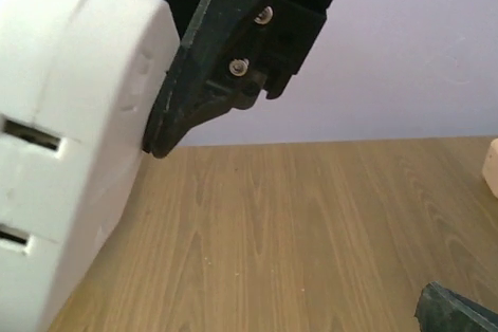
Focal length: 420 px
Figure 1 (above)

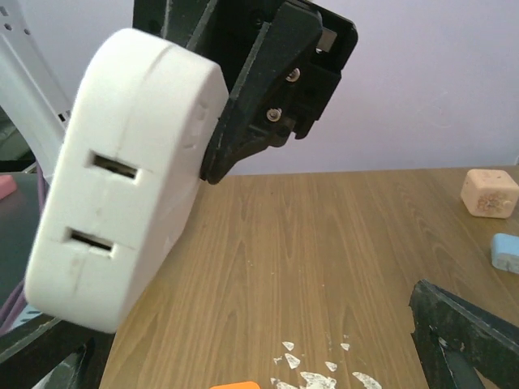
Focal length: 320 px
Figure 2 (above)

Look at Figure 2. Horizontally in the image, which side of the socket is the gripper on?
Right.

